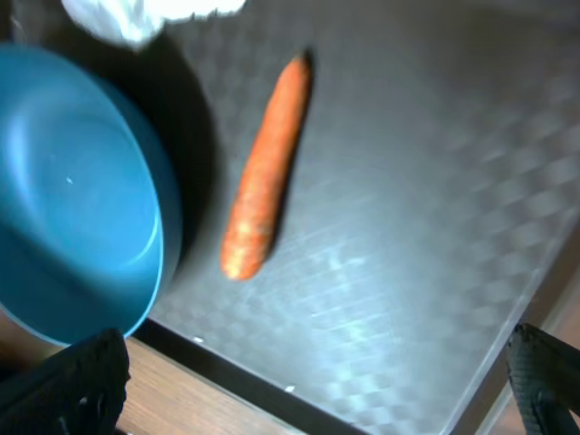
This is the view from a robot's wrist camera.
Which side should I shove the light-blue bowl seen at (58, 198) from, right or left, so it slides out of the frame across the closer side edge?
(A) left
(B) right
B

If one arm comes in from the left edge of the photo and another from the right, which arm is farther from the light-blue bowl seen at (58, 198), right or left?
(A) right
(B) left
A

